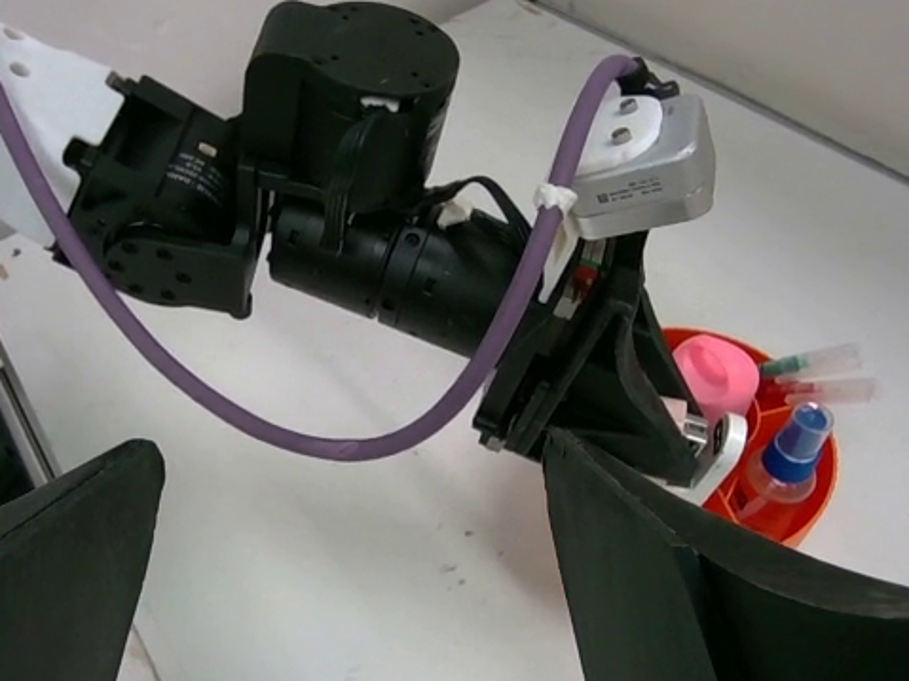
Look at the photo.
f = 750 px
<question>Determine the left-right offset of the organiser at pixel (801, 494) from the fingertips. Use cm. Answer in a sentence.</question>
<answer>The left-right offset of the organiser at pixel (801, 494) with respect to the end effector is 20.9 cm right.</answer>
<question>Is the organiser at pixel (801, 494) still farther away than 18 cm along the line the tool tip is pointing?</question>
<answer>no</answer>
